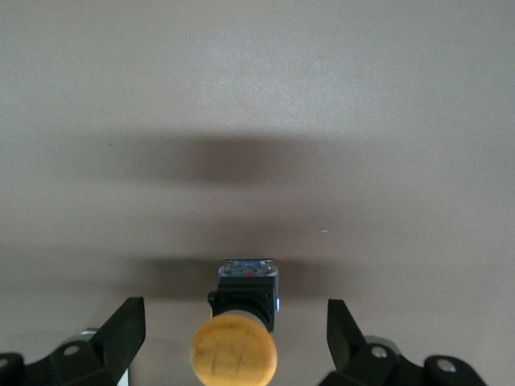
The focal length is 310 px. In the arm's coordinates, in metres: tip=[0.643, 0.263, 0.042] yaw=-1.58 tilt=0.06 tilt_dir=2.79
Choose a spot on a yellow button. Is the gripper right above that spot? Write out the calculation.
Yellow button: at (234, 352)
Spot straight below the gripper: (239, 307)
Offset right in the image ≈ 0.001 m
Offset up in the image ≈ -0.001 m
Image right, in the arm's axes = (cos(yaw), sin(yaw)) = (cos(-1.58), sin(-1.58)) = (-0.009, -1.000)
Image up, in the arm's axes = (-sin(yaw), cos(yaw)) = (1.000, -0.009)
Move = offset right × image right + offset up × image up = 0.001 × (-0.009, -1.000) + (-0.001) × (1.000, -0.009) = (-0.001, -0.001) m
Target = tip + move = (0.643, 0.263) + (-0.001, -0.001) = (0.642, 0.262) m
Distance to move = √((-0.001)² + (-0.001)²) = 0.001 m
Lined up (within 0.02 m)? 0.001 < 0.02, so yes
